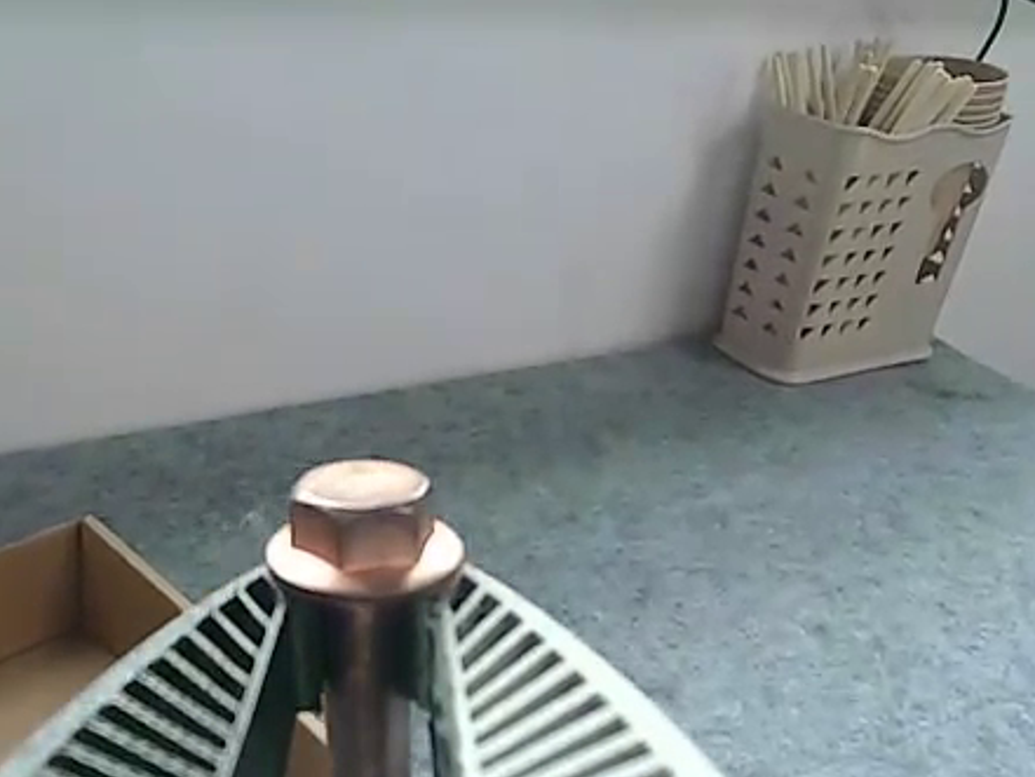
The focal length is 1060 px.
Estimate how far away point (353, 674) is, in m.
0.12
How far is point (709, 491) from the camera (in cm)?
54.2
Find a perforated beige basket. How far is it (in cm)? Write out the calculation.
Pixel: (857, 221)
Endpoints: (830, 375), (884, 135)
Apparent size = sqrt((884 - 830)^2 + (375 - 135)^2) = 246 px
True size: about 15.6 cm
Depth = focal length * true size / apparent size = 1060 * 15.6 / 246 = 67.2 cm
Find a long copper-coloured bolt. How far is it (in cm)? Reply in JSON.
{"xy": [362, 555], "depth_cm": 11.7}
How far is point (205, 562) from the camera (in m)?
0.45
